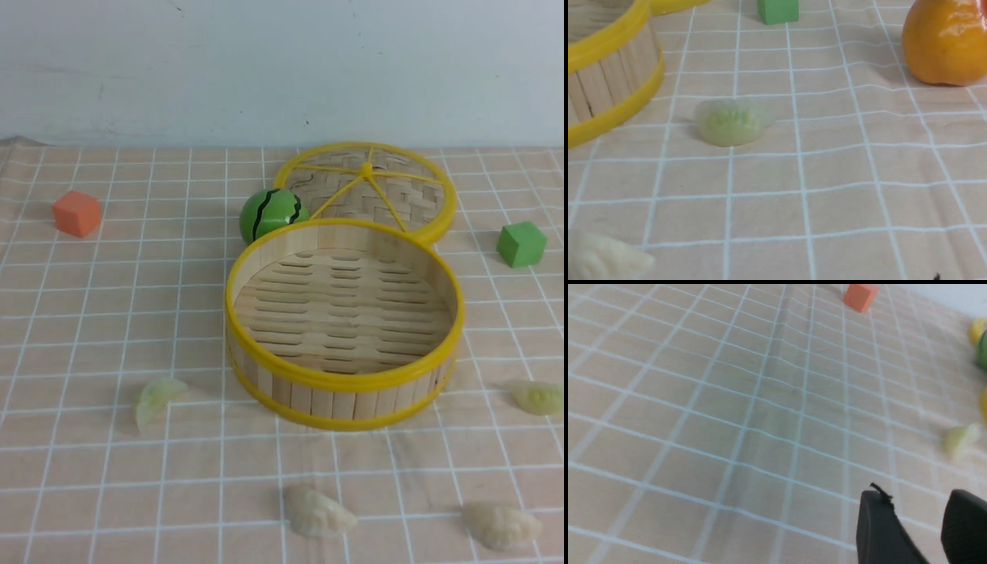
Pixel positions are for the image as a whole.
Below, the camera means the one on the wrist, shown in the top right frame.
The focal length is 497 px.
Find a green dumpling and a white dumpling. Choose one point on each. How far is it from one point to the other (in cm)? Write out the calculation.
Green dumpling: at (731, 122), depth ≈ 35.4 cm
White dumpling: at (594, 261), depth ≈ 26.5 cm
Offset in the image plane ≈ 10.7 cm
Depth offset = 35.4 - 26.5 = 8.9 cm
Distance = √(offset in the image plane² + depth offset²) = √(10.7² + 8.9²) = 13.9 cm
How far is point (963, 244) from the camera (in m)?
0.29
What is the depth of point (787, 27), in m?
0.50
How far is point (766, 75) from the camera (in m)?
0.43
